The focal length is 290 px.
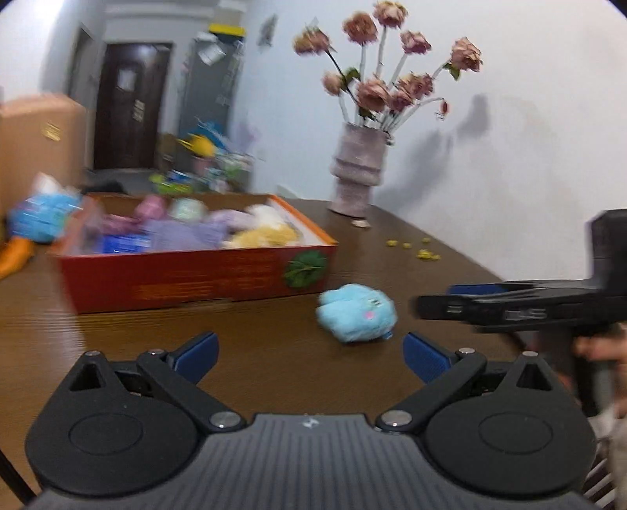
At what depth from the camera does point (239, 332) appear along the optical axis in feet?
0.951

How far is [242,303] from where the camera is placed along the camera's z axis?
336mm

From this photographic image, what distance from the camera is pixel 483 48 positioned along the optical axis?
53.5 cm

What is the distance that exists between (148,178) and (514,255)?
4242 millimetres

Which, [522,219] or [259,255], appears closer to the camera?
[259,255]

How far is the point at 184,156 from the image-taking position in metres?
2.781

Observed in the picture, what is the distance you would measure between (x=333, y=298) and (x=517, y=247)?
520mm

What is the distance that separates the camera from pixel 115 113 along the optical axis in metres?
3.311

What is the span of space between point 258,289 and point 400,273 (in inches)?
10.82

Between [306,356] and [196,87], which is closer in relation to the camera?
[306,356]

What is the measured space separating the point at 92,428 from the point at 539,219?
29.28 inches

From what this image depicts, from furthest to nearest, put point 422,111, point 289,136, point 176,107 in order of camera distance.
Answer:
point 176,107 > point 289,136 > point 422,111

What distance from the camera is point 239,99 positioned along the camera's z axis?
8.101ft

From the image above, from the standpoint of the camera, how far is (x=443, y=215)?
75.9 cm

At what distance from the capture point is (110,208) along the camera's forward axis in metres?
0.394

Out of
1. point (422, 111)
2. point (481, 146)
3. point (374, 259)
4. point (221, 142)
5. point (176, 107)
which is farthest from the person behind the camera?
point (176, 107)

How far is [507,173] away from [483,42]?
390mm

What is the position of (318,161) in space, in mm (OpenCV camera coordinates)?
(29, -470, 1324)

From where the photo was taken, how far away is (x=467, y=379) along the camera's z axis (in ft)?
0.246

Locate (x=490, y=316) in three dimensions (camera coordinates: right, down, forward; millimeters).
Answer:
(119, 37, 167)

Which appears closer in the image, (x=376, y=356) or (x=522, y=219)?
(x=376, y=356)

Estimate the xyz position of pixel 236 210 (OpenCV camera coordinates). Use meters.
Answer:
(-0.131, -0.087, 0.488)

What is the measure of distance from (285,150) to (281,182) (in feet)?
0.640
